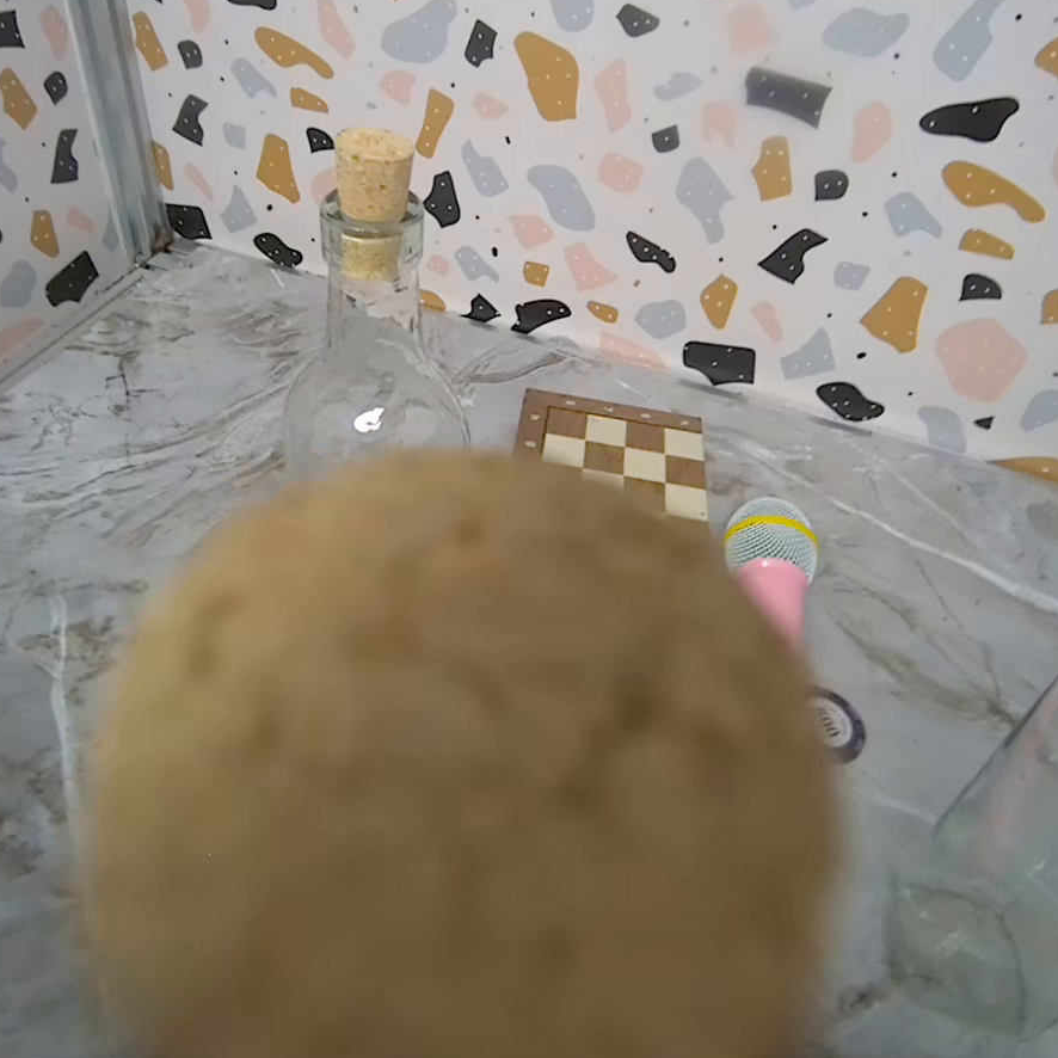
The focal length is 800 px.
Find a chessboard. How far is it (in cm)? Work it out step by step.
Position in the image: (631, 447)
Edge pixels: (519, 429), (706, 472)
Span in the image = √((706 − 519)² + (472 − 429)²) = 192 px
True span ≈ 11.8 cm
Distance = focal length × true span / span in the image = 800 × 11.8 / 192 = 49.2 cm
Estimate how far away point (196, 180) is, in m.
0.716
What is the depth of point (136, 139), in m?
0.694
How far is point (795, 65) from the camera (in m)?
0.508
